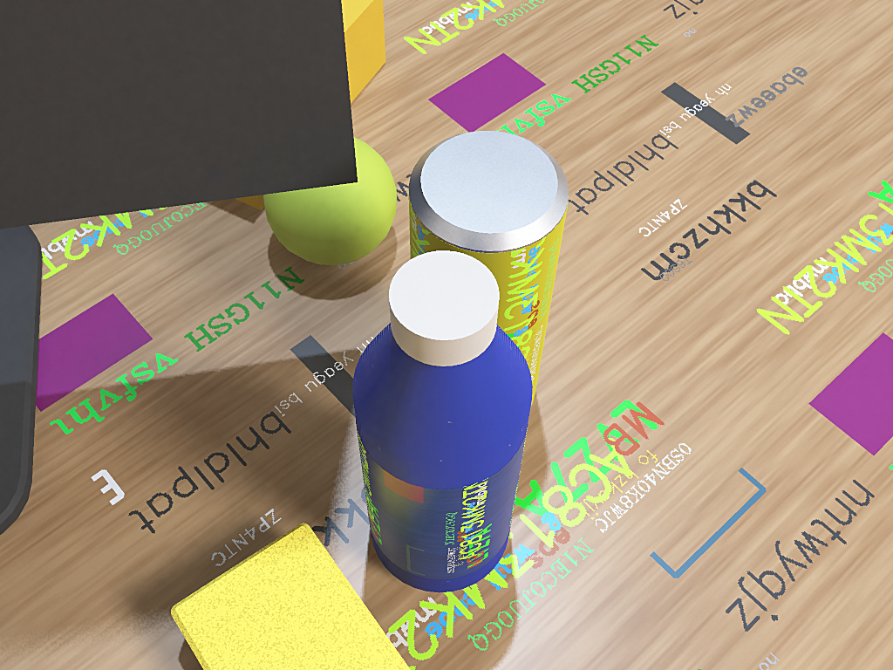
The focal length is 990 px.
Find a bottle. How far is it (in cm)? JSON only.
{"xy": [441, 425], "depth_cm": 28.7}
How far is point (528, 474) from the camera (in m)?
0.415
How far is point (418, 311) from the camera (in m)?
0.266
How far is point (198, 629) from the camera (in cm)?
34.8
